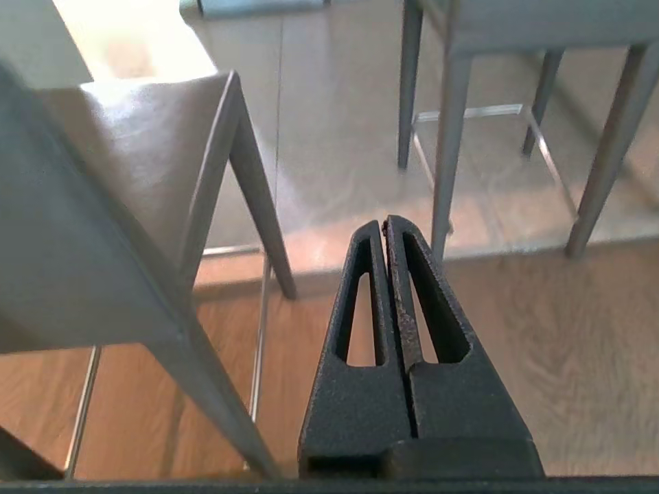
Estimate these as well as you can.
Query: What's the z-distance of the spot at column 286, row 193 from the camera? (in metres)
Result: 1.376 m.
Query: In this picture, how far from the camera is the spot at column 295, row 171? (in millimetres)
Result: 1446 mm.
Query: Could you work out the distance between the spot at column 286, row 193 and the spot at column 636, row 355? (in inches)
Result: 39.5 in.
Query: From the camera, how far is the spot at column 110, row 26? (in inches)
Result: 93.3 in.
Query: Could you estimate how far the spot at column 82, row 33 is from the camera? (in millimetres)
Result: 2346 mm.
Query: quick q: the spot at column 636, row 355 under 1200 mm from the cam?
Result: Yes.
